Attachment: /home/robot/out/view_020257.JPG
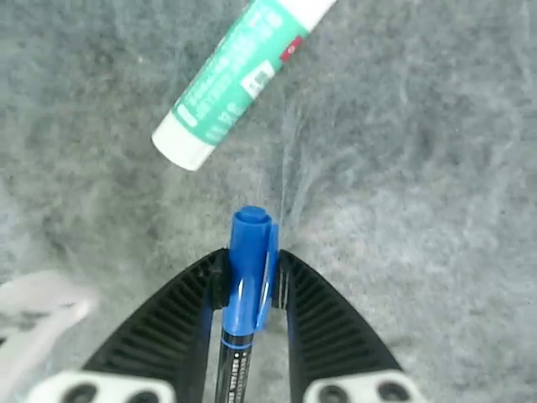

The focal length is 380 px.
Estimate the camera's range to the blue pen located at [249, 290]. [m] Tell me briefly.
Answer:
I'd estimate 0.127 m.
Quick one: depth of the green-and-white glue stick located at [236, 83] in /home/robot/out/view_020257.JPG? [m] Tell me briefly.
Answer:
0.117 m.
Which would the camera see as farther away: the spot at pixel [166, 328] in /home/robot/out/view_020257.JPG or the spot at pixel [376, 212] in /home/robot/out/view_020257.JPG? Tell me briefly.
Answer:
It would be the spot at pixel [376, 212] in /home/robot/out/view_020257.JPG.
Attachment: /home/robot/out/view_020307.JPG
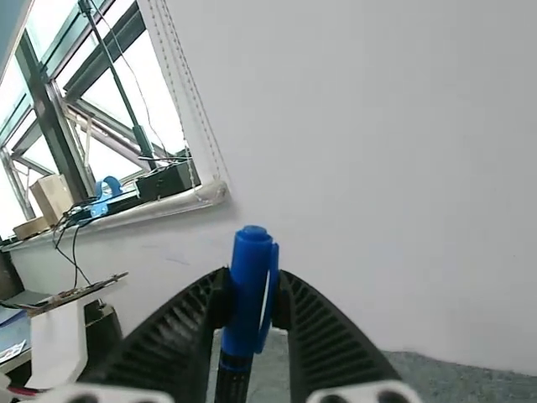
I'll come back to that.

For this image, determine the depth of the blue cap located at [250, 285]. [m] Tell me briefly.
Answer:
I'd say 0.125 m.
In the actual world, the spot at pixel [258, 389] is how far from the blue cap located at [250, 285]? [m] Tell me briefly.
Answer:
approx 0.444 m
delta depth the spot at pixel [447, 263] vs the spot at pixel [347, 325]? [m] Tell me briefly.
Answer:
About 0.303 m.
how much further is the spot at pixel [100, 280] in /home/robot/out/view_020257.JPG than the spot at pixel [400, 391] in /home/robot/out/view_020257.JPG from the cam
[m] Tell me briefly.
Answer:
The spot at pixel [100, 280] in /home/robot/out/view_020257.JPG is 0.092 m farther back.
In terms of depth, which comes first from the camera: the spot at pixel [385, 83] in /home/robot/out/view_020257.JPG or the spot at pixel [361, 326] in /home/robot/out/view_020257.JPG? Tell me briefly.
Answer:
The spot at pixel [361, 326] in /home/robot/out/view_020257.JPG, it seems.
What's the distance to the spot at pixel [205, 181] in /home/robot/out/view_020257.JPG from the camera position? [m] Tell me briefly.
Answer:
That's 0.149 m.
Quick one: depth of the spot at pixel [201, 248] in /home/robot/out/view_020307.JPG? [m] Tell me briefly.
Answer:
Around 0.711 m.
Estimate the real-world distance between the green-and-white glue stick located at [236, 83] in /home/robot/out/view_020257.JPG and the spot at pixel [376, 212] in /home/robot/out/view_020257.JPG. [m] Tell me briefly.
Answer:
The distance is about 0.075 m.
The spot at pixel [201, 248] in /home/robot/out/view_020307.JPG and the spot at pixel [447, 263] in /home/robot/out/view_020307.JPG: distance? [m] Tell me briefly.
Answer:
~0.446 m
